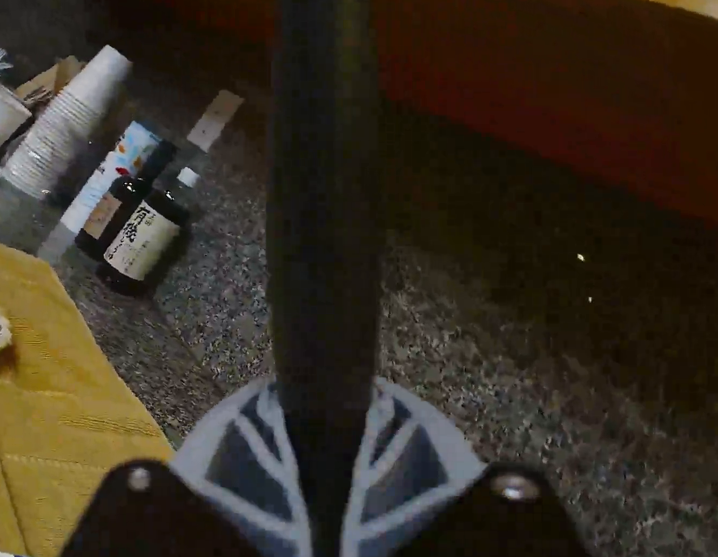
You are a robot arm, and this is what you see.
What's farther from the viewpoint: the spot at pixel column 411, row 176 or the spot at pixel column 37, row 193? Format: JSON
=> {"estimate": "spot at pixel column 37, row 193"}
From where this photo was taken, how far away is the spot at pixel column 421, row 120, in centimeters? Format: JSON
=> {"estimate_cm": 67.5}
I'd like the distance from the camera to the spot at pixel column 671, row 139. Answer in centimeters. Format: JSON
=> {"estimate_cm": 39.9}
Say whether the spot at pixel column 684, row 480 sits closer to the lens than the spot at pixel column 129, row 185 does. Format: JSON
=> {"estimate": true}
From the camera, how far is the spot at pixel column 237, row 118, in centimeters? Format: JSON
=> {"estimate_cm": 83.7}
